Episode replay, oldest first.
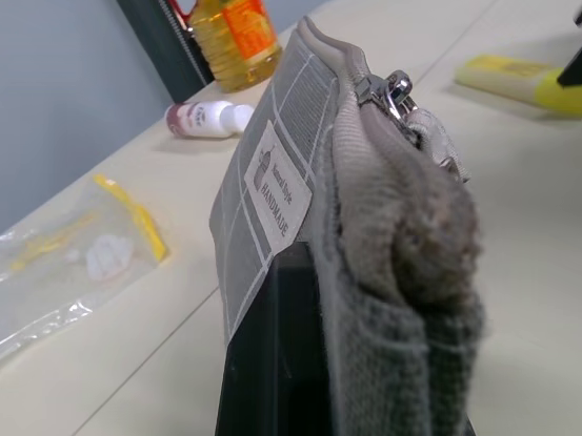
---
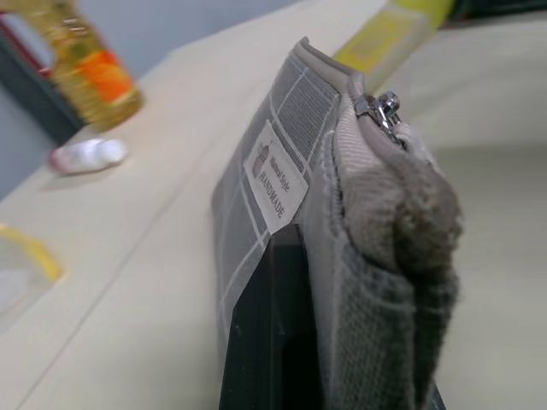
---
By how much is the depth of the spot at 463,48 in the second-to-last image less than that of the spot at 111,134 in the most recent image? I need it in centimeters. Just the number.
14

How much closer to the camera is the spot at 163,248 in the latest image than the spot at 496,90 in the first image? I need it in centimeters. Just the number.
4

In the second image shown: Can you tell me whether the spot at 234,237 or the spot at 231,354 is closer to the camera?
spot at 231,354

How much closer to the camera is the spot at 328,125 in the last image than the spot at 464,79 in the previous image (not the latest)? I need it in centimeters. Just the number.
21

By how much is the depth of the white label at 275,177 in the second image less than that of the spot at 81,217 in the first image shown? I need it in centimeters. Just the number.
27

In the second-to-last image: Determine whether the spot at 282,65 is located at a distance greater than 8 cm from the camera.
yes

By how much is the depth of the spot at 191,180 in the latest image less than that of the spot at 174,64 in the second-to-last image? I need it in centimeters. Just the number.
57

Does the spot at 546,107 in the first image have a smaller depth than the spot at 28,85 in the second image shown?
yes

